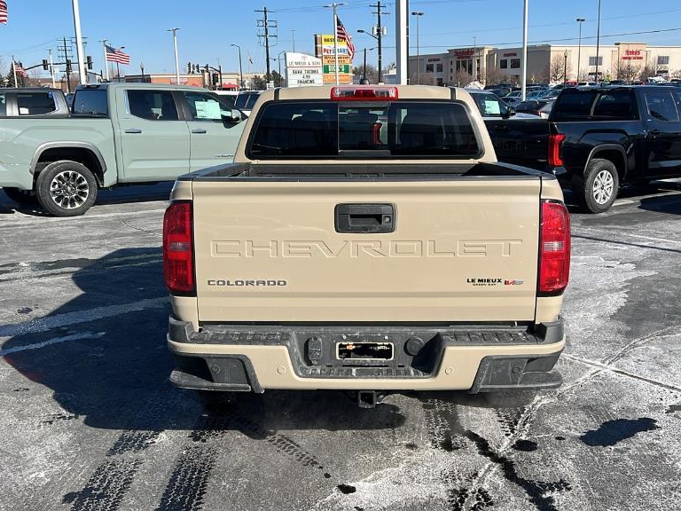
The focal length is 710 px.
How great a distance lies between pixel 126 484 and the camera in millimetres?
3541

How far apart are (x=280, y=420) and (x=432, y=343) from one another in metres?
1.21

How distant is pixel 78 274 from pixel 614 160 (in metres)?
8.27

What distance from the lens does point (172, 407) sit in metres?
4.46

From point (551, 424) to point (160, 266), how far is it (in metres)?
5.18

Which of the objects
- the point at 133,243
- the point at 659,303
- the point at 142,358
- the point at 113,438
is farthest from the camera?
the point at 133,243

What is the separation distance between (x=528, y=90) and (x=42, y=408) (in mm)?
64269

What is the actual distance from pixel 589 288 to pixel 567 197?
20.1ft

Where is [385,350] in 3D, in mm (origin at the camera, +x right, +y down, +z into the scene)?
(223, 475, 3557)

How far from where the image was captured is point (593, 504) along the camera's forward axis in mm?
3333

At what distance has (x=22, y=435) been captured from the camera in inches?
162

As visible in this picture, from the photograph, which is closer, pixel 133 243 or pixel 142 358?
pixel 142 358

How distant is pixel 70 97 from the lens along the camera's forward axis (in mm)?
26262

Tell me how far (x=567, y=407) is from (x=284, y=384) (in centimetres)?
192

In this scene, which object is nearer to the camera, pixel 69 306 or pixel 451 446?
pixel 451 446

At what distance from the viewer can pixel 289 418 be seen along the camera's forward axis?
14.0ft

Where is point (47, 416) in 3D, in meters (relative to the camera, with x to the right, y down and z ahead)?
(-1.78, 0.98, 4.37)

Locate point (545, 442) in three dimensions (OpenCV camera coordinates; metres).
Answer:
(1.14, 1.03, 3.95)

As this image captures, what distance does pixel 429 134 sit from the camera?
4.88 metres

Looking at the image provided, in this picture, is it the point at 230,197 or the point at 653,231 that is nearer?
the point at 230,197

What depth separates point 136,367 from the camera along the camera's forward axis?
5128 millimetres

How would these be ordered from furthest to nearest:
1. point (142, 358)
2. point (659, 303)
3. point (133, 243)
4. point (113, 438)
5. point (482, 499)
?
point (133, 243)
point (659, 303)
point (142, 358)
point (113, 438)
point (482, 499)

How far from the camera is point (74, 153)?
11399 mm
